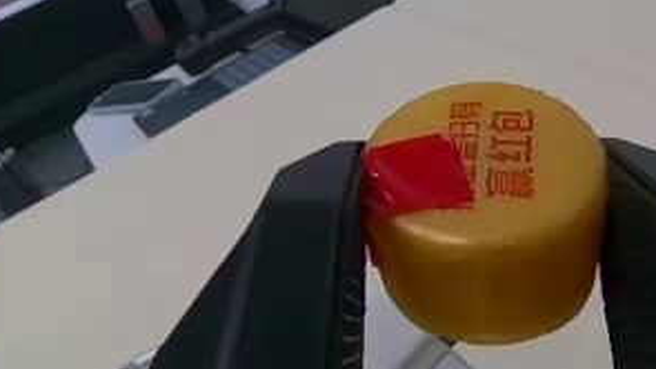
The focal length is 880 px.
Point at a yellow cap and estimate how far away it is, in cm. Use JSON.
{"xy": [490, 214], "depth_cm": 8.7}
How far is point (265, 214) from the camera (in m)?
0.076
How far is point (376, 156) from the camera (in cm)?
9.6
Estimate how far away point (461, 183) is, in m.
0.091
